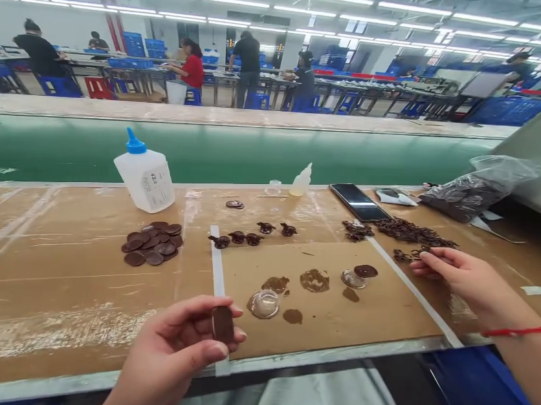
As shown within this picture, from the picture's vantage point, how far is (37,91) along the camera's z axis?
2846 millimetres

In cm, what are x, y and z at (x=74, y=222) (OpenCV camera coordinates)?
(-36.7, 5.1, 33.8)

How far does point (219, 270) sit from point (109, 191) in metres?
0.356

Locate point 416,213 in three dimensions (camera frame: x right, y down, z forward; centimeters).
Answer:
(34.9, 3.5, 54.9)

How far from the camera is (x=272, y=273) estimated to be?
32.6 centimetres

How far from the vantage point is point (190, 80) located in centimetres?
302.7

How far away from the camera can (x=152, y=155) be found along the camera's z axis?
31.3 centimetres

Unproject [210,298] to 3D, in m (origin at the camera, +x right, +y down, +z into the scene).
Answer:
(-0.056, 0.115, 0.181)

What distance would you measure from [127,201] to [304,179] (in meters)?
0.402

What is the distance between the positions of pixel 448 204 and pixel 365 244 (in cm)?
30.1

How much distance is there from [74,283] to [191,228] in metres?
0.193

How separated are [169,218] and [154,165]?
0.472 ft

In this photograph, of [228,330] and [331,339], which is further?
[331,339]

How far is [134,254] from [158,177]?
0.576 ft

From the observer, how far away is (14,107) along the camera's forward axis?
0.747 metres

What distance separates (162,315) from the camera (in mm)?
172

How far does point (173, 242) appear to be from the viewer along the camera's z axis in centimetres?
33.6

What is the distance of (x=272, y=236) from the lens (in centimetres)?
39.9

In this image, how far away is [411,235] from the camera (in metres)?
0.466
